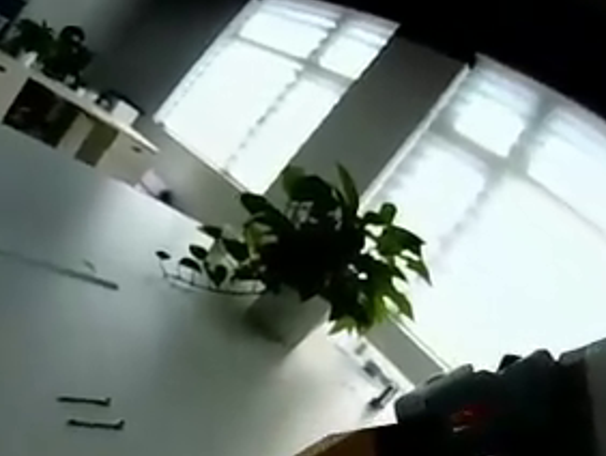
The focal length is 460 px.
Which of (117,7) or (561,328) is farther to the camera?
(117,7)

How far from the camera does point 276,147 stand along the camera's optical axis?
350.4 centimetres

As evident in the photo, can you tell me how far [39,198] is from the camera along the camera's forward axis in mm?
621

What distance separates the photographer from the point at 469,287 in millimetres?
2473

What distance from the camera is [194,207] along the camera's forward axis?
356.2 centimetres

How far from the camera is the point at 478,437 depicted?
0.139 metres

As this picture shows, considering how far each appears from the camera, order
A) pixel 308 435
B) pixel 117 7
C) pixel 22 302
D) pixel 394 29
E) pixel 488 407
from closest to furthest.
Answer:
1. pixel 488 407
2. pixel 22 302
3. pixel 308 435
4. pixel 394 29
5. pixel 117 7

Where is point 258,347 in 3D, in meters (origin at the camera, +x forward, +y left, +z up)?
(0.773, 0.075, -0.207)

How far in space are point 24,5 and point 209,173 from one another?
3112 millimetres

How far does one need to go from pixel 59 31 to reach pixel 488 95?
14.847ft

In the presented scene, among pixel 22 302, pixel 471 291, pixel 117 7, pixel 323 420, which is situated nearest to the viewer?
pixel 22 302

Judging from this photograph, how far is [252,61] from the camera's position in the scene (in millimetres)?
4006

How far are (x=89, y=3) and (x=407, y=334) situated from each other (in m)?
4.932

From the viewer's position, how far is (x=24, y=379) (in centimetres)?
27.4

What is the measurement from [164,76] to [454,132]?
3.047 metres

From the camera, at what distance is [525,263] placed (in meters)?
2.378

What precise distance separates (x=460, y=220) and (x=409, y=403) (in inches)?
104.60

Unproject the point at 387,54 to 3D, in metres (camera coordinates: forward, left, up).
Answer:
(3.205, -0.666, 1.297)

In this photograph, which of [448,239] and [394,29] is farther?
[394,29]

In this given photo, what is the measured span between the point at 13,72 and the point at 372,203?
7.907 ft

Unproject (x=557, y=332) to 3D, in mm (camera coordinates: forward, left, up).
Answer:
(2169, -1416, -487)

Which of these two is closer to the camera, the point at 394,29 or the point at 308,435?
the point at 308,435

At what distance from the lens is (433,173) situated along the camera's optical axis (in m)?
2.814
